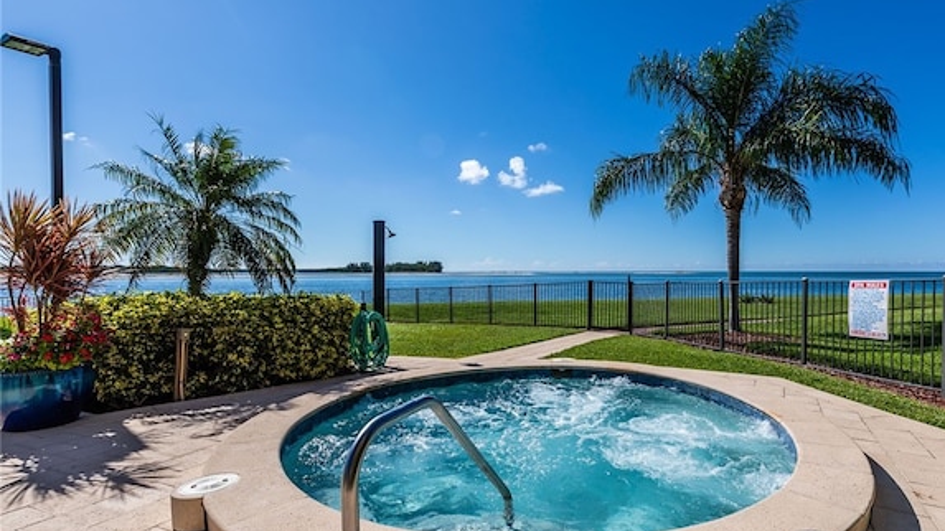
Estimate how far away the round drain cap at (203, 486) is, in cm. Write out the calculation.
Endpoints: (178, 494), (236, 473)
Real span ≈ 38.3 cm
Apparent span = √((236 − 178)² + (494 − 473)²) = 62 px
Focal length ≈ 450 px
Depth = focal length × real span / apparent span = 450 × 38.3 / 62 = 278.0 cm
